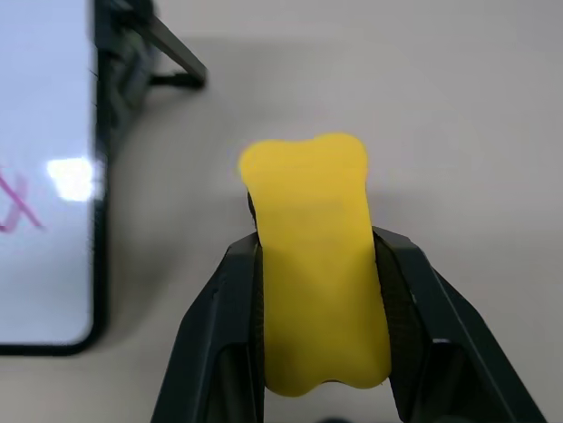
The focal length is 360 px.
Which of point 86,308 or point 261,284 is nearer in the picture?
point 261,284

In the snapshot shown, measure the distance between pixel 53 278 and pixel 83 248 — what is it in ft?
0.052

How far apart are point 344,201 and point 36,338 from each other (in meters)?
0.122

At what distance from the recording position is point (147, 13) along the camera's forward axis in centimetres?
13.1

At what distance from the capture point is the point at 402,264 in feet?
0.244

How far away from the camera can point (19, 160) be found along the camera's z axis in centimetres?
13.0

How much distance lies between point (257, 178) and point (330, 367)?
5.0 cm

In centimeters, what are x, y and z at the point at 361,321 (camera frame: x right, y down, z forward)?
(1.8, 2.5, 8.2)

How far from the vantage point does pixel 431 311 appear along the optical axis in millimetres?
64

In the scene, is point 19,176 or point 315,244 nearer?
point 315,244

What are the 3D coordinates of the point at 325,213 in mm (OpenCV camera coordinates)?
(11, 1, 90)

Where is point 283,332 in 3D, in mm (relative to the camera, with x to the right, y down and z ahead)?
(0, 28, 82)

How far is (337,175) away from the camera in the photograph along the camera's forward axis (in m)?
0.095

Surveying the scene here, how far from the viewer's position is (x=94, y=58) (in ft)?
0.425

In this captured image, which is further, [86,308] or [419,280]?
[86,308]

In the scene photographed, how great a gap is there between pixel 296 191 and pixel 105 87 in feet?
0.288

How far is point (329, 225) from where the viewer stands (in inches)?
3.51

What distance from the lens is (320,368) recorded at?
0.080 m

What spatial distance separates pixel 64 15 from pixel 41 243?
84 mm

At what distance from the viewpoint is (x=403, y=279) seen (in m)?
0.071
